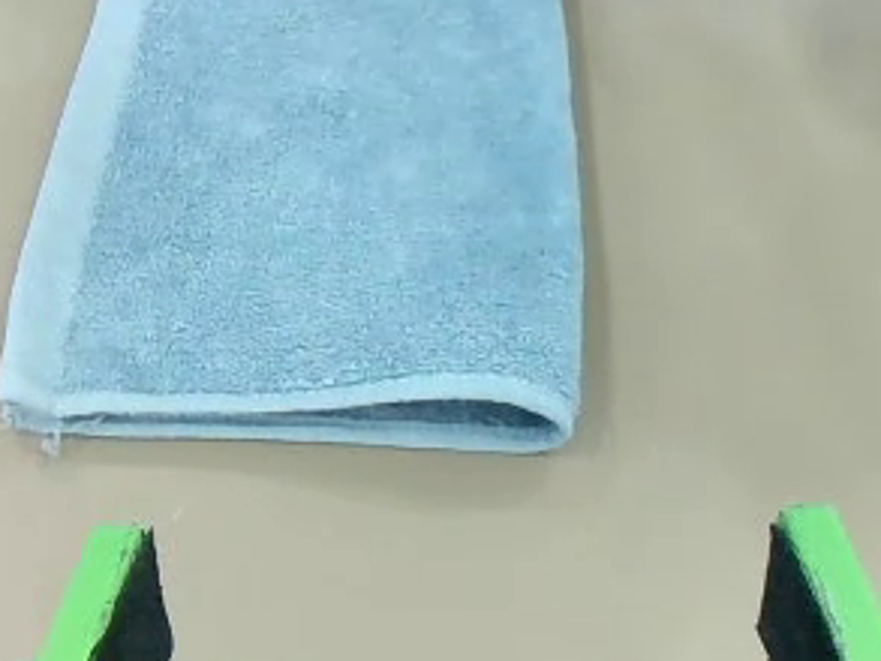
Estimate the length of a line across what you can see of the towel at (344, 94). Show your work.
Real size ≈ 18.0 cm
Endpoints: (73, 84), (569, 103)
Apparent size = sqrt((569 - 73)^2 + (103 - 84)^2) = 496 px
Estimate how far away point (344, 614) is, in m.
0.276
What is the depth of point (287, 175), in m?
0.358
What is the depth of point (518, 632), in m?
0.278
